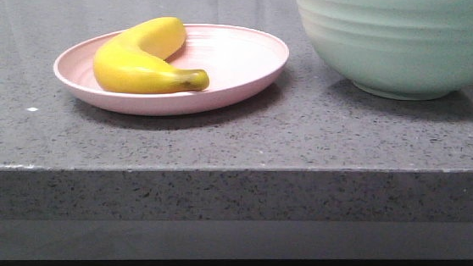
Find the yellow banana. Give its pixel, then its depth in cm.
(135, 61), 28.5 cm
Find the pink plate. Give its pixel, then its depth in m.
(240, 59), 0.429 m
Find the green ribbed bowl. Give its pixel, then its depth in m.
(397, 29), 0.270 m
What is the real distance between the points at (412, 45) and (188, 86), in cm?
15.0
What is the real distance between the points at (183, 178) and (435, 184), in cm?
15.3
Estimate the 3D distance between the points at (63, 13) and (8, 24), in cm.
12.8
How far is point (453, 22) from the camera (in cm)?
26.1
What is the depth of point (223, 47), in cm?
44.9
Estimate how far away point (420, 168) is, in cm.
25.3
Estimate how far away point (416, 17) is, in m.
0.262
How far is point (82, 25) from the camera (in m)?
0.873
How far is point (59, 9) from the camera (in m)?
0.854
